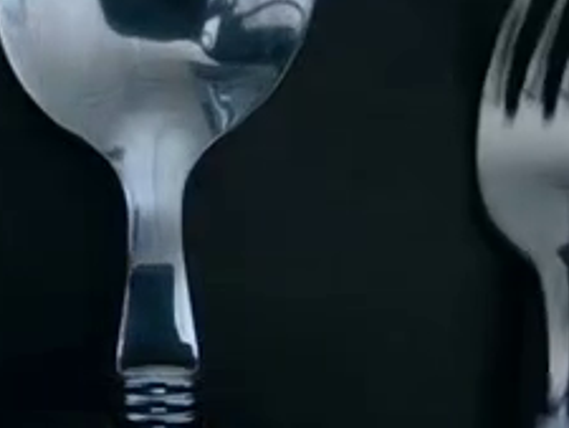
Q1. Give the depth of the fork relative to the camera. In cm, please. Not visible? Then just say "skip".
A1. About 14.2cm.

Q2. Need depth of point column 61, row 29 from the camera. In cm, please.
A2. About 10.5cm.

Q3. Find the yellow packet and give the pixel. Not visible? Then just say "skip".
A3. skip

